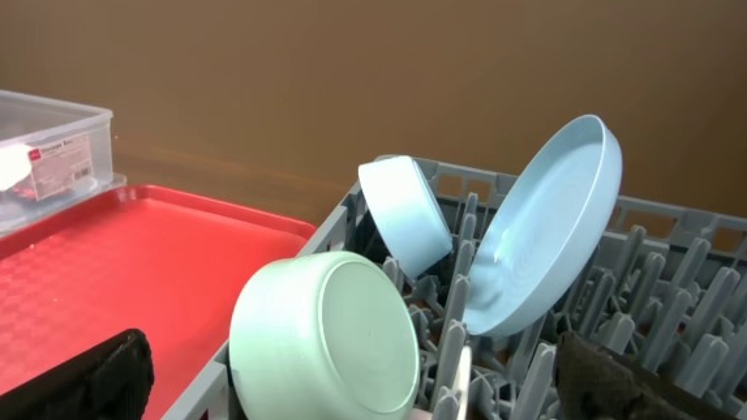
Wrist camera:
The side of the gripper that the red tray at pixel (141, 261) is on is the left.
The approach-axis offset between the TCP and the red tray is 29.0 cm.
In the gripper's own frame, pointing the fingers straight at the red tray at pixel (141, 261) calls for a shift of 21.8 cm left and 16.8 cm down.
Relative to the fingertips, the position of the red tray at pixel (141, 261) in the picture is higher.
